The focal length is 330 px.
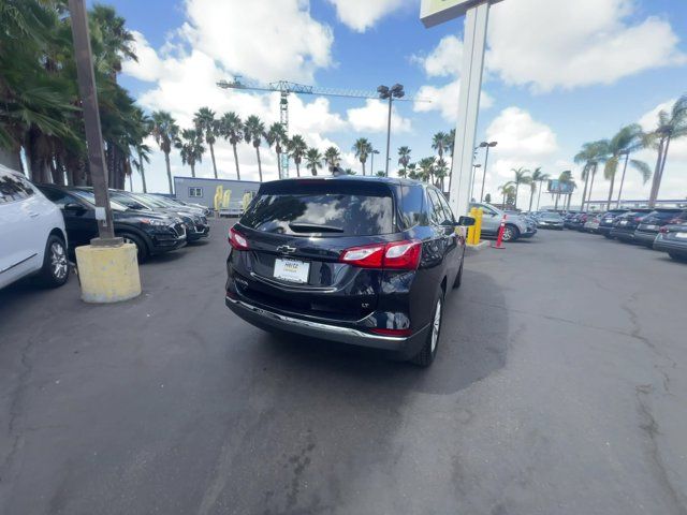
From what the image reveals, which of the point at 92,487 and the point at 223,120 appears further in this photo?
the point at 223,120

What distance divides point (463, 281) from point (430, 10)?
10518 mm

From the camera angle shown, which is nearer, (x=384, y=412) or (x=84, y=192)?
(x=384, y=412)

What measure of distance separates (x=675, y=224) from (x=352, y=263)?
11664 mm

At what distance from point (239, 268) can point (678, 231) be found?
38.9 feet

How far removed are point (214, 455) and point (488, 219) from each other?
1403 centimetres

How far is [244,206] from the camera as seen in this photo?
1060 inches

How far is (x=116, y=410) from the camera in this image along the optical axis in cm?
244

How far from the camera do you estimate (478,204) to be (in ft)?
49.7

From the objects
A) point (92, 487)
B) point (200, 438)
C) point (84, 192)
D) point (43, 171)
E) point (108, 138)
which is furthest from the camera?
point (108, 138)

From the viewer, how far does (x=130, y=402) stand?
252 centimetres

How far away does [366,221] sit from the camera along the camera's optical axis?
2471mm

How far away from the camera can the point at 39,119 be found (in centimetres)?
742

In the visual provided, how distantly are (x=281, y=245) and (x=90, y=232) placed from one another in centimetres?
610

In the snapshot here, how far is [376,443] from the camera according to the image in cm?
219

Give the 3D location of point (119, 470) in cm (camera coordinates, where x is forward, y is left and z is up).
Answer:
(193, 133, -126)

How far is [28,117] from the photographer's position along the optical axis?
7.25 meters

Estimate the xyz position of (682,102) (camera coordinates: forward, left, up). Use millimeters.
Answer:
(24016, -24974, 11438)

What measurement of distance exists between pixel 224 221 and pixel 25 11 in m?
14.9

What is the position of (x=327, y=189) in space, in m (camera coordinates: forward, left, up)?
(2.73, 0.13, 0.57)

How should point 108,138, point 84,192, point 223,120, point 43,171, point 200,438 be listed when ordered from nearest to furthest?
point 200,438, point 84,192, point 43,171, point 108,138, point 223,120

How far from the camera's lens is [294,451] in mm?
2104

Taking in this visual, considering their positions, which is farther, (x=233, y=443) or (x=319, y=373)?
(x=319, y=373)
